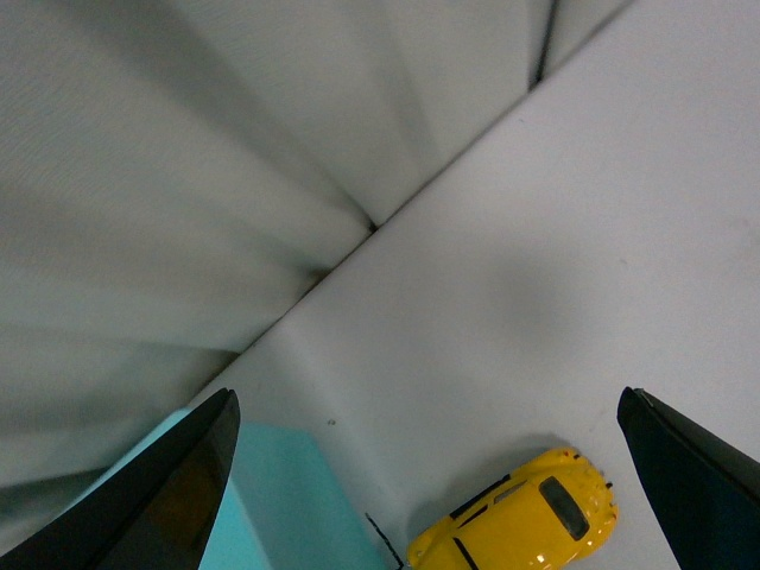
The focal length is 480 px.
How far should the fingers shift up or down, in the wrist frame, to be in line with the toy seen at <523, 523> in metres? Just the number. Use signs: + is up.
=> -0.121
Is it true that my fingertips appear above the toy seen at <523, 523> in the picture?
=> yes
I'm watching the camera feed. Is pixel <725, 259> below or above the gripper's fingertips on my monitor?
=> above
